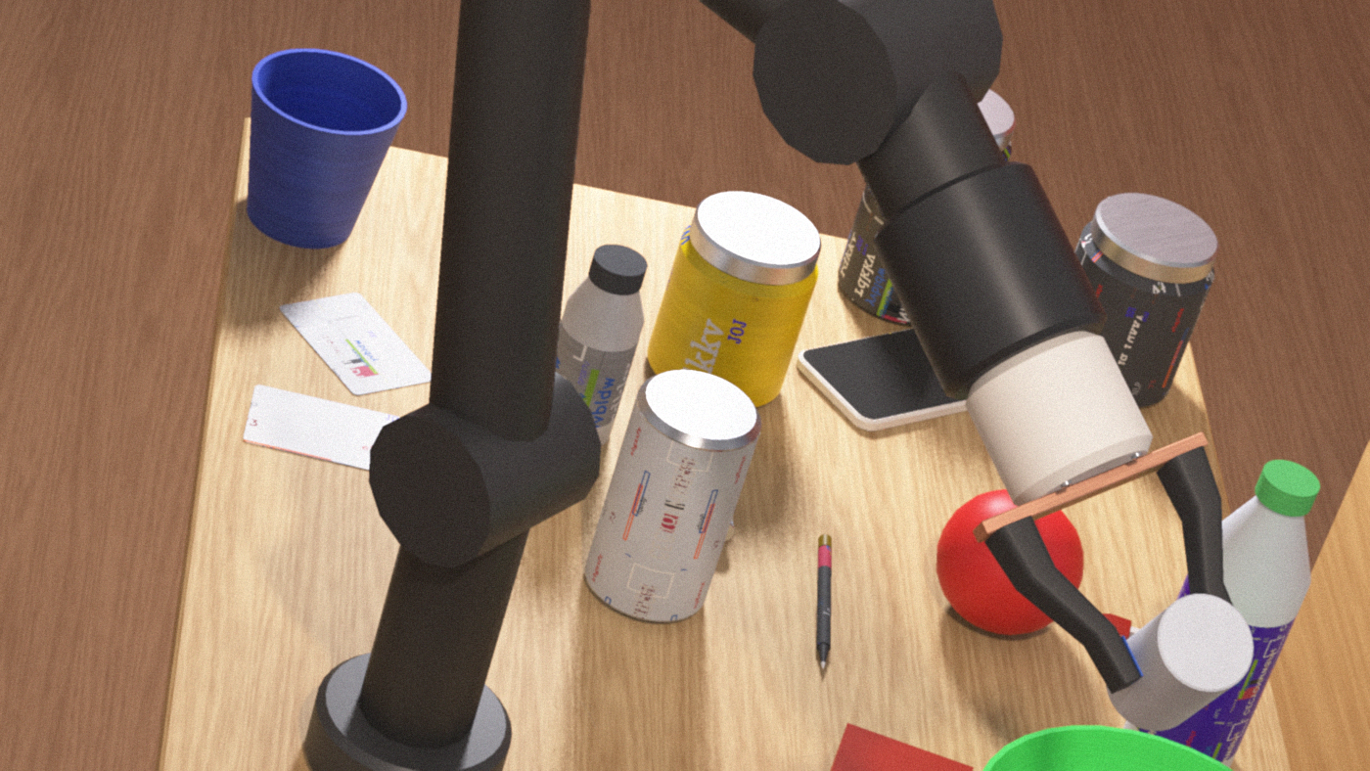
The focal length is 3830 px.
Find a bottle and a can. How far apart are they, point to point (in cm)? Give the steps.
Bottle: at (603, 332), depth: about 207.3 cm
Can: at (672, 496), depth: about 195.5 cm
Difference across the image: about 9.3 cm
Depth difference = 207.3 - 195.5 = 11.8 cm
Straight-line distance = sqrt(difference across the image^2 + depth difference^2) = sqrt(9.3^2 + 11.8^2) = 15.0 cm
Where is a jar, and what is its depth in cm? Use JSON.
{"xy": [1148, 285], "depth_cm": 223.7}
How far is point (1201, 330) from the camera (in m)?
3.67
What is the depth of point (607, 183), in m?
3.61
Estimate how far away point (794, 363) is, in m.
2.24
